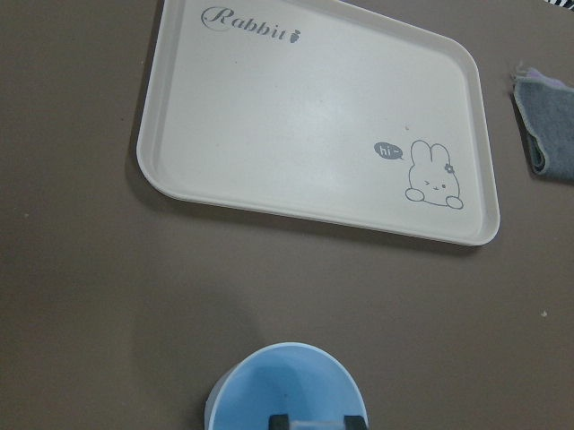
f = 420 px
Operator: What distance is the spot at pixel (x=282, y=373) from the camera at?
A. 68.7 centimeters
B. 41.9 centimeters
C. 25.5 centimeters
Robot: C
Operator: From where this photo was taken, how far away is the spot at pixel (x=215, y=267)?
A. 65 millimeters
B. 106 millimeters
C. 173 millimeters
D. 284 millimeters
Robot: D
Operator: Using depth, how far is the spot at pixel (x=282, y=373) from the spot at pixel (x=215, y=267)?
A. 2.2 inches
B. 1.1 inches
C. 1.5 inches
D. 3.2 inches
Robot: D
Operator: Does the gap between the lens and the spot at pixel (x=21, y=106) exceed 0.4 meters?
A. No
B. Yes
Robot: A
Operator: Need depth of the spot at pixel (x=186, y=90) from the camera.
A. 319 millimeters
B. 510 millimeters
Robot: A
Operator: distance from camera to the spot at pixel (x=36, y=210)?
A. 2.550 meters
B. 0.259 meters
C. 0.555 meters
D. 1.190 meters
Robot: B
